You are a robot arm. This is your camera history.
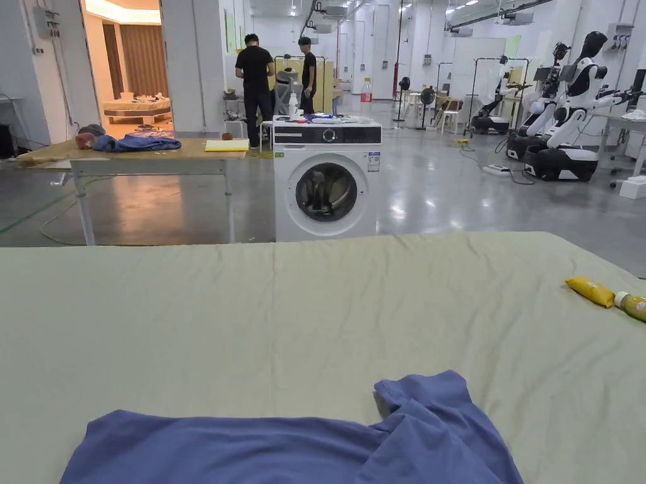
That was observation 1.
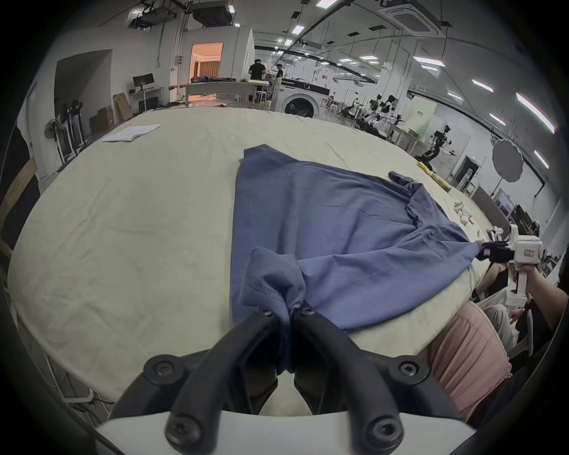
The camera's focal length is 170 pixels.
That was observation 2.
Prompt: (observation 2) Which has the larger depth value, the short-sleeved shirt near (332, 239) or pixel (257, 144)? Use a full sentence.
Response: In terms of distance to the camera, between the short-sleeved shirt near (332, 239) and pixel (257, 144) the larger belongs to pixel (257, 144).

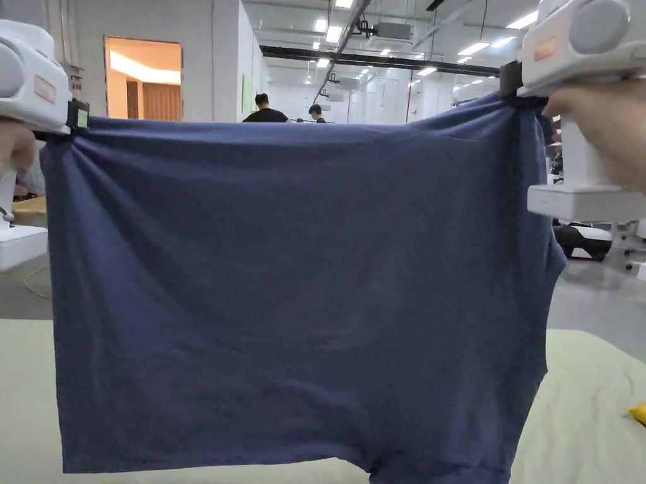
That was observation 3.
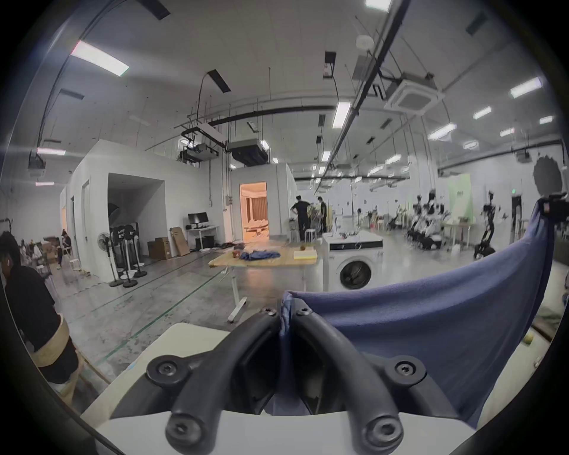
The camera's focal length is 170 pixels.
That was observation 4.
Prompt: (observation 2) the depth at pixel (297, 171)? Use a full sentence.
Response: The range from the camera to pixel (297, 171) is 32.5 cm.

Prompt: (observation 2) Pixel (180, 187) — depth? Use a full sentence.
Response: Pixel (180, 187) sits 23.5 cm from the camera.

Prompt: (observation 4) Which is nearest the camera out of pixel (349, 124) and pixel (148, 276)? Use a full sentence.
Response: Between pixel (148, 276) and pixel (349, 124), the nearer to the camera turns out to be pixel (148, 276).

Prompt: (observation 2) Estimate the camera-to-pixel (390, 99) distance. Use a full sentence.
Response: In camera coordinates, pixel (390, 99) has a depth of 322.6 cm.

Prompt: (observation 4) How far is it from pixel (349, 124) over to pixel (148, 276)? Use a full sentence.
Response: Going straight from pixel (349, 124) to pixel (148, 276) covers 645.2 cm.

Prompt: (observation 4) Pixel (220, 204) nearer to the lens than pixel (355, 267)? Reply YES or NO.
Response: NO

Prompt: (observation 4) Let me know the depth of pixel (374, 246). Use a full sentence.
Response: From the lens, pixel (374, 246) is about 153.7 cm away.

